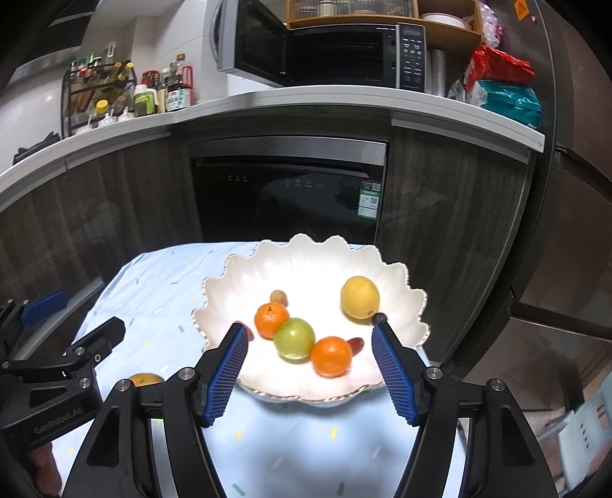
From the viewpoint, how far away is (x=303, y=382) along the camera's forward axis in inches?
9.39

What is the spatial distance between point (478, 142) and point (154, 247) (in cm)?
90.5

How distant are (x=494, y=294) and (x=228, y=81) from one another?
1121 mm

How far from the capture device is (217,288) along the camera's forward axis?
0.302 metres

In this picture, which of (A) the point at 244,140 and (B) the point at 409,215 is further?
(A) the point at 244,140

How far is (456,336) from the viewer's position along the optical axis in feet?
1.911

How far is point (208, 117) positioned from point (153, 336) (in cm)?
58.0

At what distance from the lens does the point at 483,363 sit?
0.446 metres

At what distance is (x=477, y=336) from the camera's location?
49.5cm

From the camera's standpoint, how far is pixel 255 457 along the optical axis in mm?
168

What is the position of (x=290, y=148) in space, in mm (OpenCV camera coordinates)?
(-45, -266, 501)

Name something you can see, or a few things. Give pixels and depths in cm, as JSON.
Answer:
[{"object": "white scalloped bowl", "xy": [306, 252], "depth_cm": 39.0}]

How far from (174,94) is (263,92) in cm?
42.3

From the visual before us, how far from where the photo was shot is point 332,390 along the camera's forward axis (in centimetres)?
22.3

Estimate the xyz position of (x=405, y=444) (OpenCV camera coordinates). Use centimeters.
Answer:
(9.7, 18.3, 17.3)

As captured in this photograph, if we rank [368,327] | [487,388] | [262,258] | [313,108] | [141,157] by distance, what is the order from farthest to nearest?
[141,157] > [313,108] > [262,258] > [368,327] > [487,388]

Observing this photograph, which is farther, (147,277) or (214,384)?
(147,277)

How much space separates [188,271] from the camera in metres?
0.414
